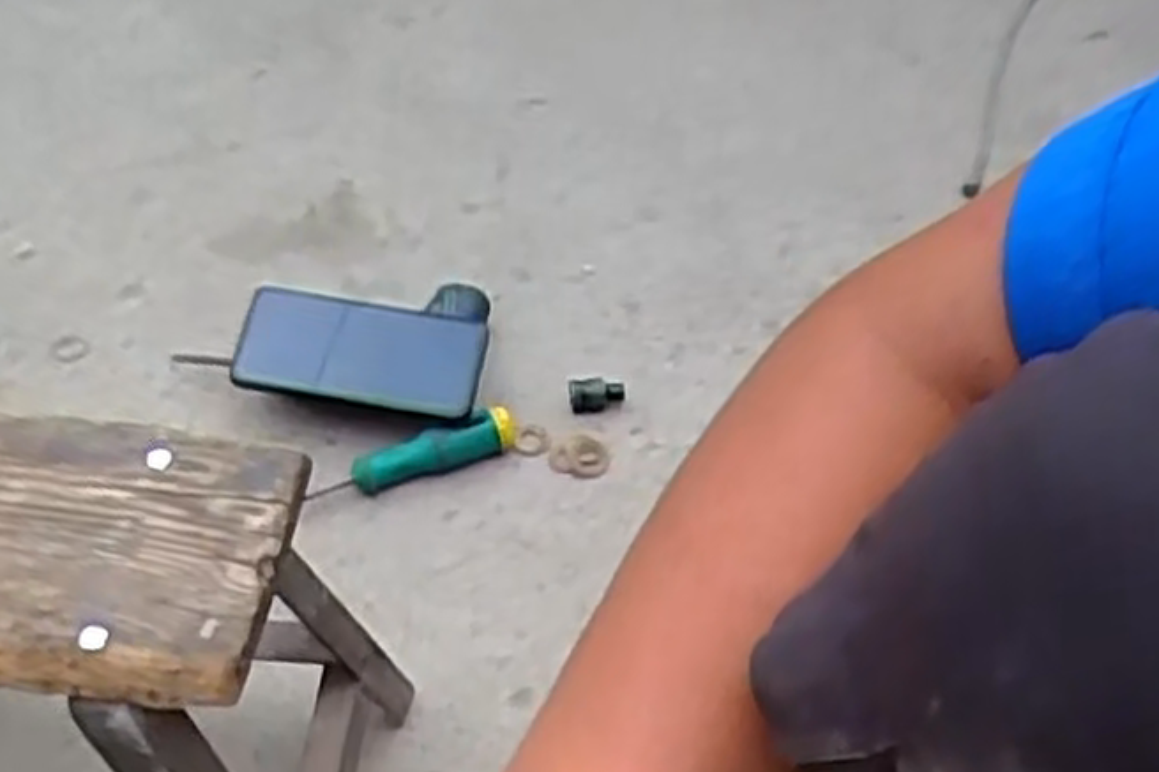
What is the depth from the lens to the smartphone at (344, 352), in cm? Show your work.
Edge pixels: (238, 337), (483, 369)
Real size across the view ≈ 15.3 cm
Size in the image = sqrt((483 - 238)^2 + (369 - 337)^2) = 247 px
Focal length ≈ 1280 px
Depth = focal length * real size / size in the image = 1280 * 15.3 / 247 = 79.3 cm
